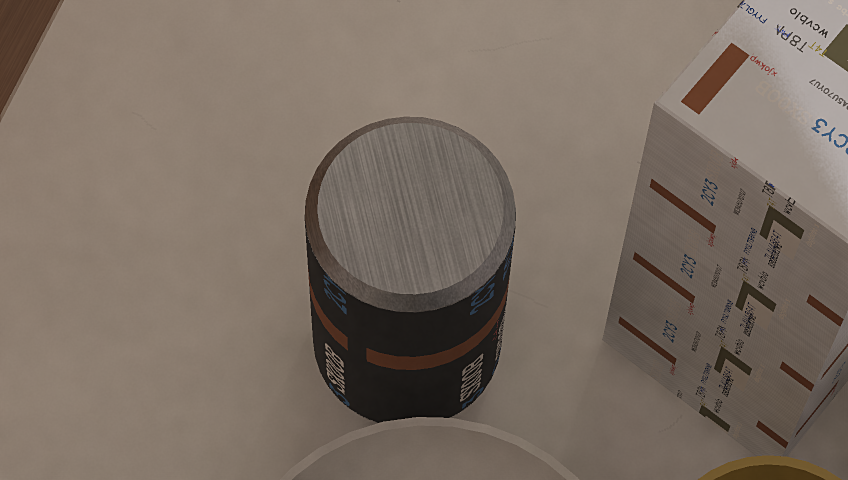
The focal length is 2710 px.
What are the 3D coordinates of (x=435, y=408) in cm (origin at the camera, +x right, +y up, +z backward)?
(0.4, -5.7, -92.4)

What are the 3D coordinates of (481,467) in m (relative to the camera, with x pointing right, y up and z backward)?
(0.019, -0.077, -0.912)

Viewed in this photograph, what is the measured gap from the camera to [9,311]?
3.141ft

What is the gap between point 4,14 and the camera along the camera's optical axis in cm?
123.1

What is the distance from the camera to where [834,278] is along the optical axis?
0.782 meters

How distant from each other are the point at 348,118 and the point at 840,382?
0.203m

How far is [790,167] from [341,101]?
26.3 cm

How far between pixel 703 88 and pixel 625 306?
15.5cm

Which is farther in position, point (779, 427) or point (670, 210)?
point (779, 427)

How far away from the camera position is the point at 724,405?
0.923m

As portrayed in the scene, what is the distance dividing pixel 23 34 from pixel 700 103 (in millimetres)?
565

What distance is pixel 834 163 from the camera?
0.767m

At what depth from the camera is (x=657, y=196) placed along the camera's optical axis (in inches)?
32.44

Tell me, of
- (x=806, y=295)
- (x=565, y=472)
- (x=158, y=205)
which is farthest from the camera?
(x=158, y=205)

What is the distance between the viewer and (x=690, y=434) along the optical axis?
0.944 metres

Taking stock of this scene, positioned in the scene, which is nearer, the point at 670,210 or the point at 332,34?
the point at 670,210

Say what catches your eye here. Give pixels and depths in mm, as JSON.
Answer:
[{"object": "can", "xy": [408, 267], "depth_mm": 835}]

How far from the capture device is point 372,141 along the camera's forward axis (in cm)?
85.0
